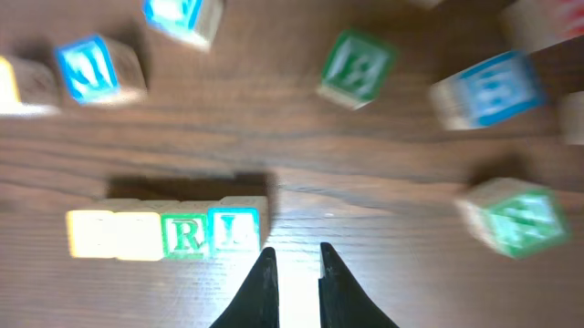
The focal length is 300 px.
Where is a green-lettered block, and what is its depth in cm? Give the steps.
Position in the image: (187, 236)
Edges: (161, 230), (208, 230)
Size in the image = 208 - 161 = 47 px
Actual size: about 2.9 cm
Depth = focal length * actual size / size in the image = 300 * 2.9 / 47 = 18.5 cm
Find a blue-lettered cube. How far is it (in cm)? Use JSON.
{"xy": [98, 60], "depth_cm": 17.1}
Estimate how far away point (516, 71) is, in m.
0.14
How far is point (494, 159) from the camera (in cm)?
18.1
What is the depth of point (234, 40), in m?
0.19
